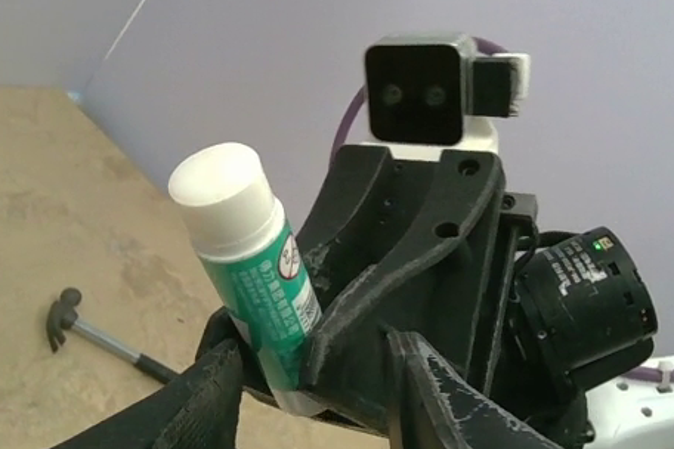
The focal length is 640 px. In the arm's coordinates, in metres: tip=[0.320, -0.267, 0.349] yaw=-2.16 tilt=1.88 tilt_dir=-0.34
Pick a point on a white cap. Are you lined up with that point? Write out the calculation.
White cap: at (218, 183)
Going straight down, the gripper lands at: (315, 351)
Error right in the image ≈ -0.041 m
Error up in the image ≈ -0.014 m (measured parallel to the ground, though from here the point appears above the landing spot)
Image right, in the arm's axes = (cos(yaw), sin(yaw)) = (cos(-2.16), sin(-2.16)) = (-0.556, -0.831)
Image up, in the arm's axes = (-sin(yaw), cos(yaw)) = (0.831, -0.556)
Move = error right × image right + error up × image up = -0.041 × (-0.556, -0.831) + (-0.014) × (0.831, -0.556) = (0.011, 0.042) m
New position = tip + move = (0.320, -0.267) + (0.011, 0.042) = (0.331, -0.225) m
Length of the move = √(0.011² + 0.042²) = 0.043 m
Lined up (within 0.02 m)? 0.043 ≥ 0.02, so no
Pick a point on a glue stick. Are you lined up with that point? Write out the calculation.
Glue stick: at (234, 219)
Going straight down, the gripper lands at: (315, 351)
Error right in the image ≈ -0.035 m
Error up in the image ≈ -0.016 m (measured parallel to the ground, though from here the point appears above the landing spot)
Image right, in the arm's axes = (cos(yaw), sin(yaw)) = (cos(-2.16), sin(-2.16)) = (-0.556, -0.831)
Image up, in the arm's axes = (-sin(yaw), cos(yaw)) = (0.831, -0.556)
Move = error right × image right + error up × image up = -0.035 × (-0.556, -0.831) + (-0.016) × (0.831, -0.556) = (0.006, 0.038) m
New position = tip + move = (0.320, -0.267) + (0.006, 0.038) = (0.326, -0.229) m
Length of the move = √(0.006² + 0.038²) = 0.038 m
Lined up (within 0.02 m)? 0.038 ≥ 0.02, so no
